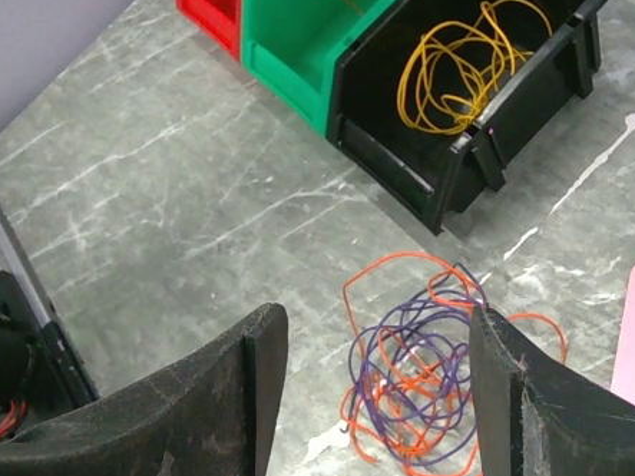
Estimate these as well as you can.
Does the black bin near column 556, row 76 lie to the right of the gripper in the frame?
yes
If the gripper were moved 0.6 m forward, would its fingertips stop short of the black bin near column 556, row 76?
no
